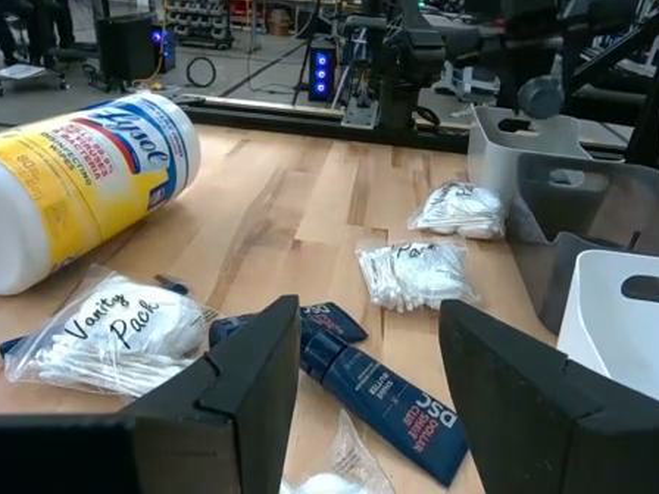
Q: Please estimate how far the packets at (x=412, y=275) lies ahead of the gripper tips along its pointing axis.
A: Roughly 9.5 inches.
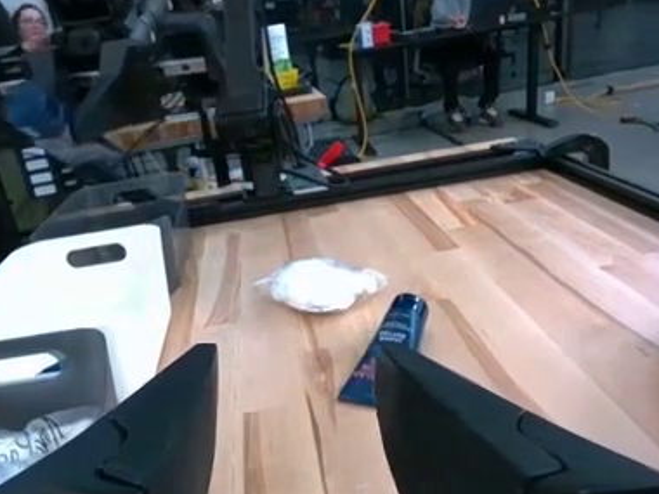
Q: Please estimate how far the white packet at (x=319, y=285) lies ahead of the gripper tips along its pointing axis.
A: Roughly 14.6 inches.
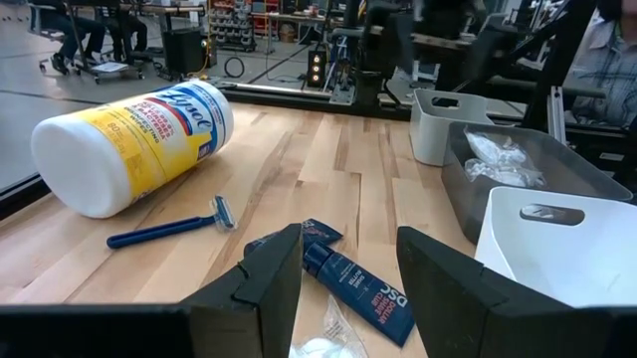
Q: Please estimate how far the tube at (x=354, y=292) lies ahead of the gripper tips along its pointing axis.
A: Roughly 4.7 inches.
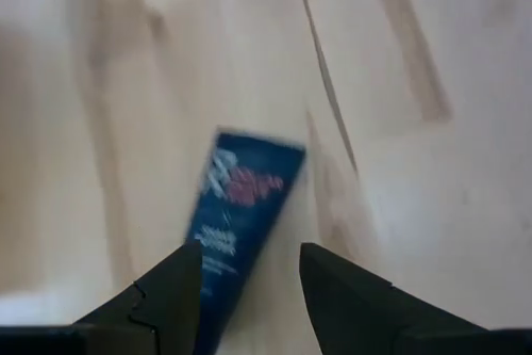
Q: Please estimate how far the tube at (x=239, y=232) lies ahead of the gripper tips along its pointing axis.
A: Roughly 1.4 inches.
